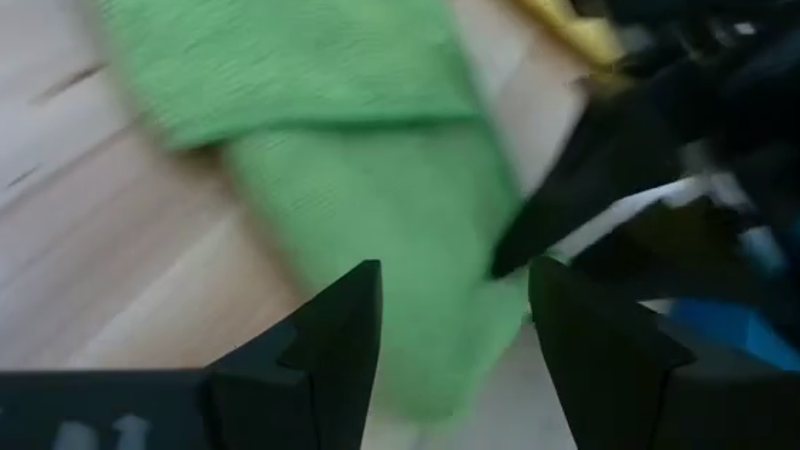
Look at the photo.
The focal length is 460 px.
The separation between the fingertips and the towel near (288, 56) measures 8.9 cm.
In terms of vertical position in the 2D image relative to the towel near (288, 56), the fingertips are further down.
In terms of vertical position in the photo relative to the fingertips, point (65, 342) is further down.
